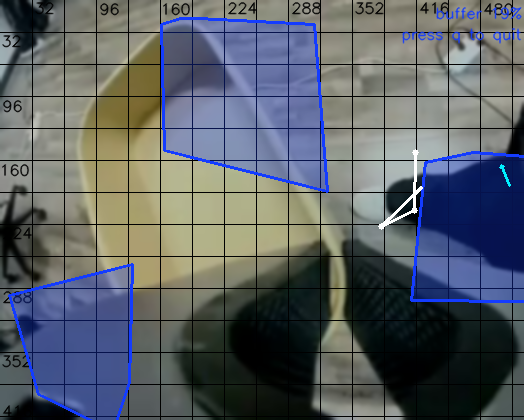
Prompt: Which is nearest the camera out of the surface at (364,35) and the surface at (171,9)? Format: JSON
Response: {"value": "surface at (364,35)"}

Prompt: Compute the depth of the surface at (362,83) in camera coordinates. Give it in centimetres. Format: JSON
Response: {"value_cm": 94.6}

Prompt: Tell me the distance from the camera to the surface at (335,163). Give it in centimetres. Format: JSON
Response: {"value_cm": 98.1}

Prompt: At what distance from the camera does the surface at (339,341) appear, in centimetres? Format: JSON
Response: {"value_cm": 95.1}

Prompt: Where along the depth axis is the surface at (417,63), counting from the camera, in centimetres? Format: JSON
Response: {"value_cm": 85.6}

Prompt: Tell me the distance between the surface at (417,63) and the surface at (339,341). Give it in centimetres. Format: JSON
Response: {"value_cm": 109.6}

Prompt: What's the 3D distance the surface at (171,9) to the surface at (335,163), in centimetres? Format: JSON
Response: {"value_cm": 144.0}

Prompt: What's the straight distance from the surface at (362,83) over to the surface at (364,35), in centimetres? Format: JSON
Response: {"value_cm": 25.4}

